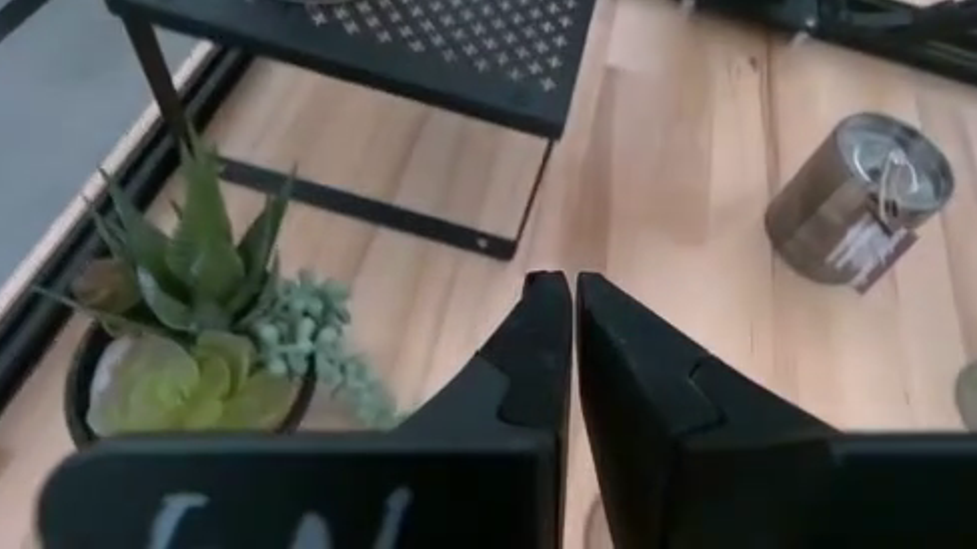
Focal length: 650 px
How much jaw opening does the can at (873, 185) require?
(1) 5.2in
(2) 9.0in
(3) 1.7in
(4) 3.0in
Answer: 4
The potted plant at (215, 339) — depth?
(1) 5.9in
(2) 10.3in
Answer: 2
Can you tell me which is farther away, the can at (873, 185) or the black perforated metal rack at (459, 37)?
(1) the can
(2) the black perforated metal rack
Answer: 1
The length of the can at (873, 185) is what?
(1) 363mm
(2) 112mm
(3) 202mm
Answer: 2
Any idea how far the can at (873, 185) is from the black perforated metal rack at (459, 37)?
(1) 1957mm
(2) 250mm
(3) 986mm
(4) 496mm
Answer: 2
